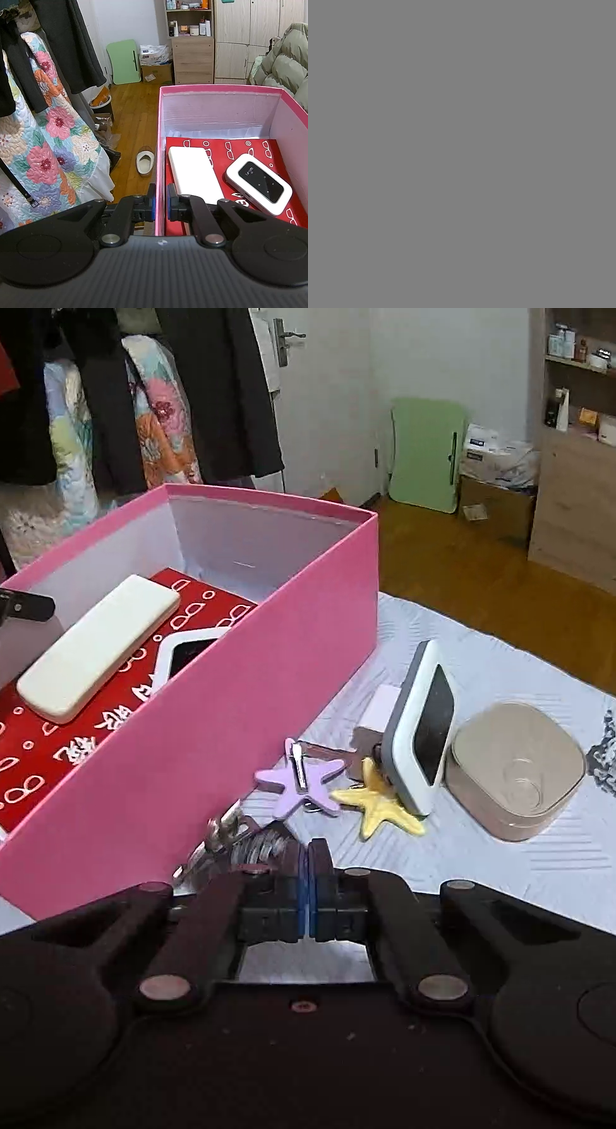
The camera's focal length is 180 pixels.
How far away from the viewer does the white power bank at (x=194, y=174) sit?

The white power bank at (x=194, y=174) sits about 20.5 cm away.

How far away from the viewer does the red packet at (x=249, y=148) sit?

The red packet at (x=249, y=148) sits about 25.6 cm away.

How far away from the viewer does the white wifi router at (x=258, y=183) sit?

The white wifi router at (x=258, y=183) sits about 19.8 cm away.

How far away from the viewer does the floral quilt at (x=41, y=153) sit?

The floral quilt at (x=41, y=153) sits about 53.5 cm away.

